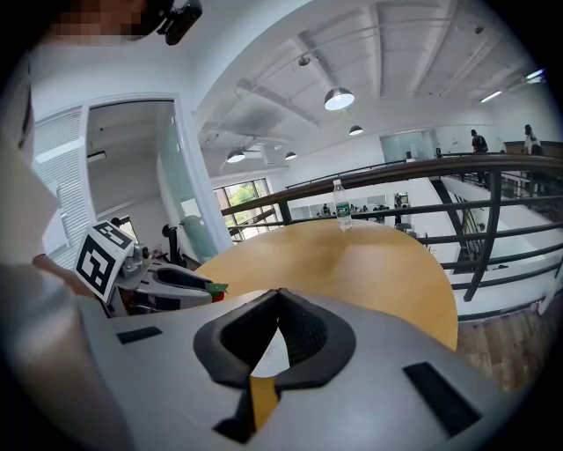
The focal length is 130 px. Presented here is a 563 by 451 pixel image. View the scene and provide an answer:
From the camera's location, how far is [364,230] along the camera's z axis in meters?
0.515

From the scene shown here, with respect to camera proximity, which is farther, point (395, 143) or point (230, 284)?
point (395, 143)

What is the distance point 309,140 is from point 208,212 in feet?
19.207

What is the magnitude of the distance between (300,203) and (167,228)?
202.42 inches

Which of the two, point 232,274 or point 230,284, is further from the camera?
point 232,274

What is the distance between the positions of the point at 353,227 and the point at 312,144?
19.971 ft

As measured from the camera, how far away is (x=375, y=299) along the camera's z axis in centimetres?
22.4

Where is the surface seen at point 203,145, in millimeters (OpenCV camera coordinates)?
(-2481, -2475, 3547)

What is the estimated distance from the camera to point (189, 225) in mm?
1548

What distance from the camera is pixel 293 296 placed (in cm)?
9.0

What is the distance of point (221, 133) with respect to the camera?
3423mm

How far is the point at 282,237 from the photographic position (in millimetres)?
741

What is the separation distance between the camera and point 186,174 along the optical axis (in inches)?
43.73

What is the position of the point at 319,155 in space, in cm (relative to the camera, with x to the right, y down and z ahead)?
(172.4, -302.4, 544.0)

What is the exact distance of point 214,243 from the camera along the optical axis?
1250 millimetres

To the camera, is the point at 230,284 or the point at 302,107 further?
the point at 302,107

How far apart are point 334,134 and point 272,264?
241.72 inches

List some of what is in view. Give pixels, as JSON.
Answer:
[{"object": "plate", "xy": [274, 353]}]
